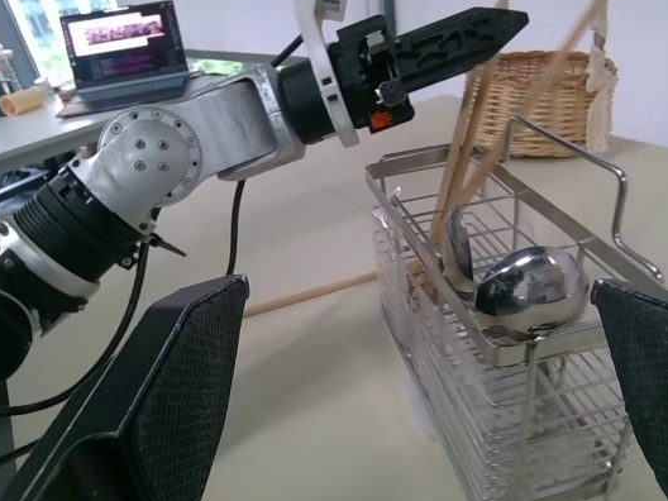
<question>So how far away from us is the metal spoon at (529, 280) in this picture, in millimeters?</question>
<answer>About 176 mm.</answer>
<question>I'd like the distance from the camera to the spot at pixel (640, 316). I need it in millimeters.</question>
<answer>About 83 mm.</answer>
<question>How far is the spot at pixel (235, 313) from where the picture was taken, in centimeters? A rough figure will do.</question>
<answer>About 9 cm.</answer>
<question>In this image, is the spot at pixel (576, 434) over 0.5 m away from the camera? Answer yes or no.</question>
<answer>No.</answer>
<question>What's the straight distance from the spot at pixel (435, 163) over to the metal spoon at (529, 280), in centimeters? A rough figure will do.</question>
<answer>About 17 cm.</answer>
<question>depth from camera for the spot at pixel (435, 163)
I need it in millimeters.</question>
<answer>About 333 mm.</answer>
